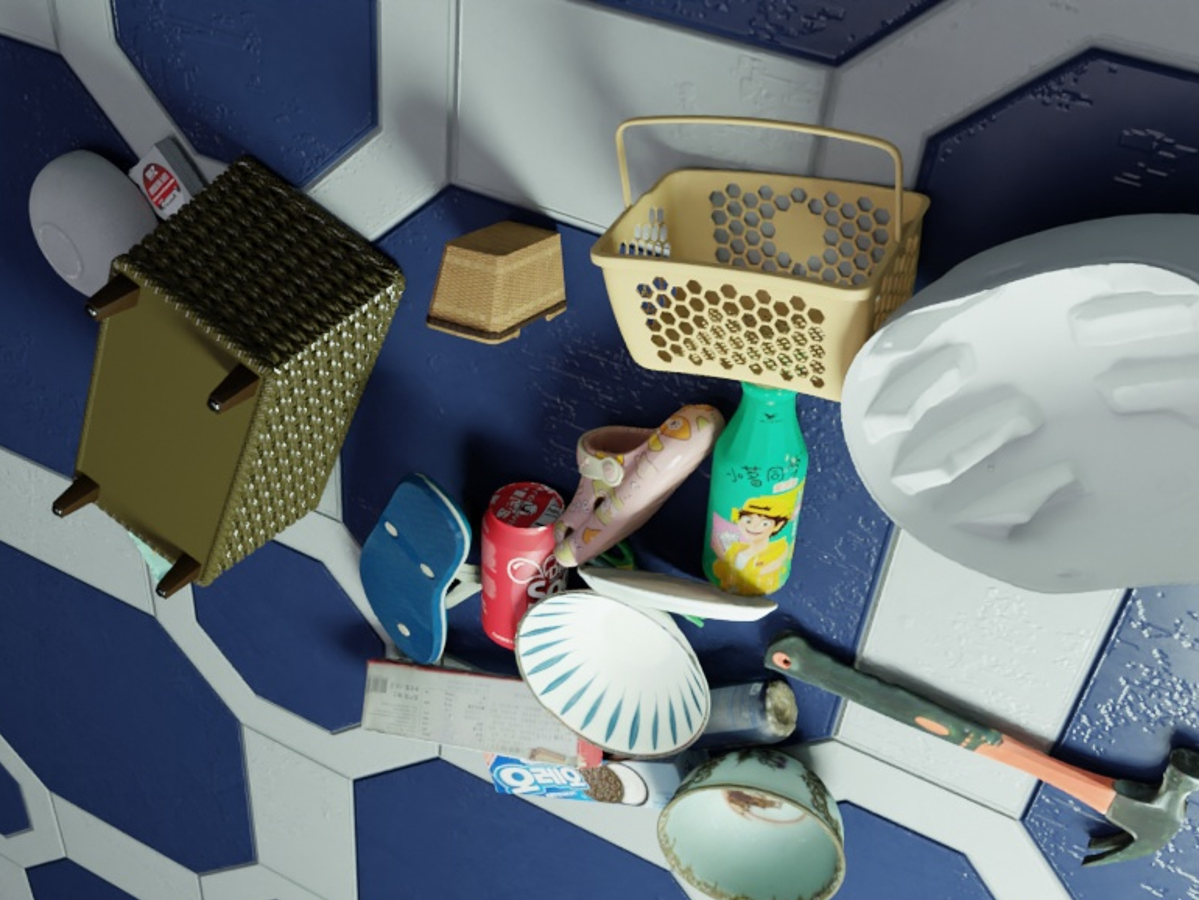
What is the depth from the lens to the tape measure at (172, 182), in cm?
121.8
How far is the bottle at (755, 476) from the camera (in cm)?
103.8
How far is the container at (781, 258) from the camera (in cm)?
89.8
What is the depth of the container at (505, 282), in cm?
104.2
